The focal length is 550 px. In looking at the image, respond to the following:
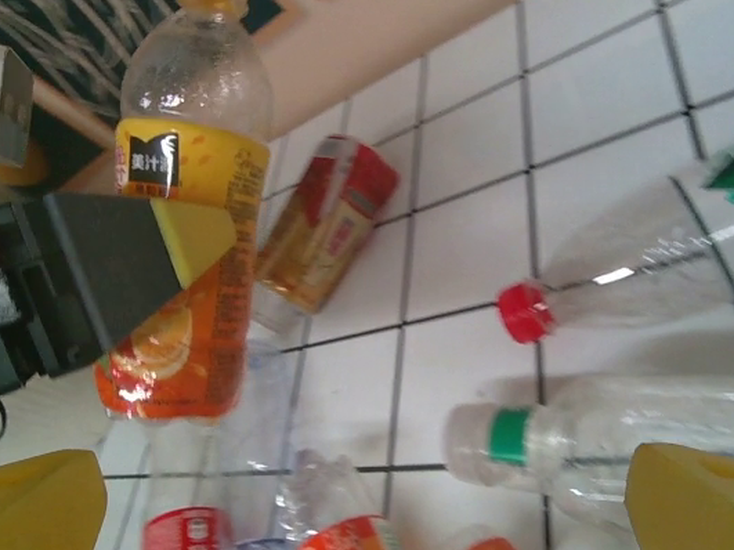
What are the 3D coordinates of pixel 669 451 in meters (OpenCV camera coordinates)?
(0.046, 0.027, 0.084)

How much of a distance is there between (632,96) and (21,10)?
59.4 cm

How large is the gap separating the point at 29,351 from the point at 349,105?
0.465 m

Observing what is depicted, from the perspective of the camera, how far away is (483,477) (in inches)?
10.44

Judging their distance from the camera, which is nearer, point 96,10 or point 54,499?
point 54,499

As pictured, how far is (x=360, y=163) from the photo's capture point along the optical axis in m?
0.428

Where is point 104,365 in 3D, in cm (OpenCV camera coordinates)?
(-10.6, 3.7, 21.6)

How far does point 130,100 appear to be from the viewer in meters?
0.224

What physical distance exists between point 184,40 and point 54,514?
0.200 meters

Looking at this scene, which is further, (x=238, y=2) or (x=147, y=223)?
(x=238, y=2)

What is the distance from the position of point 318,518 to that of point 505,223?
222 mm

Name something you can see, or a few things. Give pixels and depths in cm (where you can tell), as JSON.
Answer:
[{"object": "green-capped bottle", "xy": [631, 440]}, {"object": "crushed red-labelled bottle", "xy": [325, 228], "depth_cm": 42.4}]

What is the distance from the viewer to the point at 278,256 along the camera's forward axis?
422mm

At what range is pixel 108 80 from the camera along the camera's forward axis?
62.7 cm

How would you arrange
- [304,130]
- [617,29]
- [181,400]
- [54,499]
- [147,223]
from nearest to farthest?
1. [54,499]
2. [147,223]
3. [181,400]
4. [617,29]
5. [304,130]

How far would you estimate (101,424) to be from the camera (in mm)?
581

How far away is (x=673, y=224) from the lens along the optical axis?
23.7 centimetres

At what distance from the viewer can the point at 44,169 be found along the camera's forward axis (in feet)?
2.545
